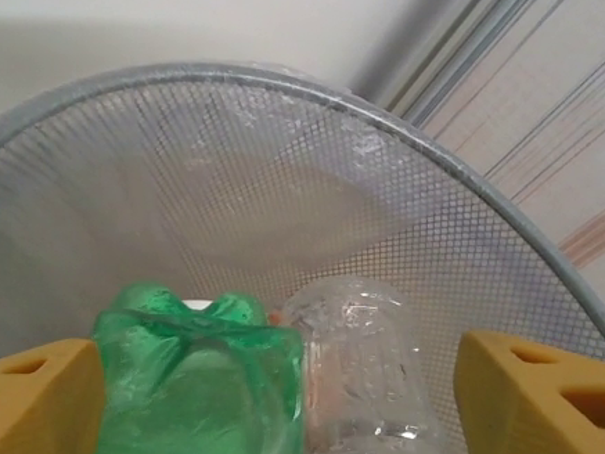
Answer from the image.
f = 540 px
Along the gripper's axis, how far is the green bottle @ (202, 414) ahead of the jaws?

About 1.1 cm.

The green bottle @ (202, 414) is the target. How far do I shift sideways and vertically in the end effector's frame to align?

It's 1.5 cm left and 2.8 cm down.

